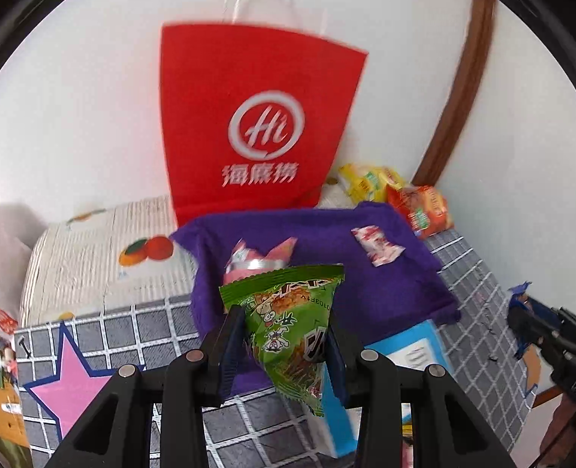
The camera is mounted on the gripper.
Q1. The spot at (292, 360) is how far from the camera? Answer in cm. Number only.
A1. 8.5

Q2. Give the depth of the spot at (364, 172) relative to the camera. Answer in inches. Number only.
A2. 17.0

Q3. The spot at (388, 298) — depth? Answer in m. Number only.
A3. 0.292

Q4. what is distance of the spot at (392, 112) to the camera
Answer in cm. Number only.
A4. 44.3

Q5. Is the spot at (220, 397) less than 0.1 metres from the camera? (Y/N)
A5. Y

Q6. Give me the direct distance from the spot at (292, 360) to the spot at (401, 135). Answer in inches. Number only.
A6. 23.7

